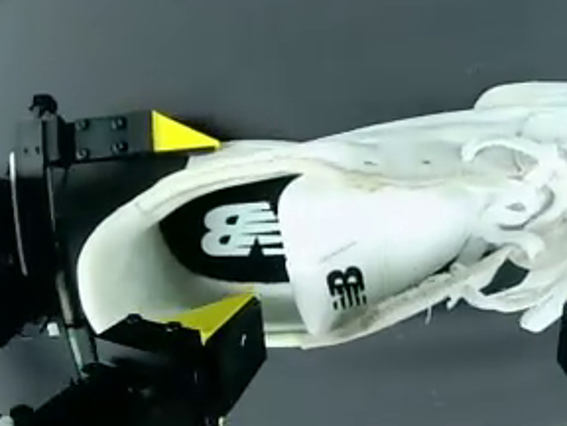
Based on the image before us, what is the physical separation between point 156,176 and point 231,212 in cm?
7.9

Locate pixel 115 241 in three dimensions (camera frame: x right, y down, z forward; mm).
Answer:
(-66, 12, 153)

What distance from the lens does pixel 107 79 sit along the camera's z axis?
0.25 meters

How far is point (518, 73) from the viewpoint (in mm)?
189

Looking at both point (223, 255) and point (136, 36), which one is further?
point (136, 36)

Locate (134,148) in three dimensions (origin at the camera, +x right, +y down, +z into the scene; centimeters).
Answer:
(-7.6, -2.9, 19.9)

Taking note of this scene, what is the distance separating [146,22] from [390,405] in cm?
28.6

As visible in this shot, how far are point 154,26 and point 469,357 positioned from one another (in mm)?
281

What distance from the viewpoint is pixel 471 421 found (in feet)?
0.78

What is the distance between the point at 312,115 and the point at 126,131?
0.10 m

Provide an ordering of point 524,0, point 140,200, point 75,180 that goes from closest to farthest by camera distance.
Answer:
point 140,200 → point 524,0 → point 75,180

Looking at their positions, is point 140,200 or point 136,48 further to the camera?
point 136,48

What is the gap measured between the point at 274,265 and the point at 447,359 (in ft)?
0.40

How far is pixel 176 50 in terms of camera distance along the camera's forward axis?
9.24 inches

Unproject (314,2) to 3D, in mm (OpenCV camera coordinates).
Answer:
(12, -114, 210)

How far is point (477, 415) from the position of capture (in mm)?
235

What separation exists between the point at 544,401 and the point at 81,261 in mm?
279

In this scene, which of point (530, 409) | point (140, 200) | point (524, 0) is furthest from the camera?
point (530, 409)

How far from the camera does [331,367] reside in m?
0.25

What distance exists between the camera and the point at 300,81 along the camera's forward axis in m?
0.22

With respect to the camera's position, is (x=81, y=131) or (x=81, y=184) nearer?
(x=81, y=131)

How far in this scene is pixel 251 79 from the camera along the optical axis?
226mm

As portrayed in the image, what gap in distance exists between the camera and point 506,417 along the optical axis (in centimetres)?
23.1
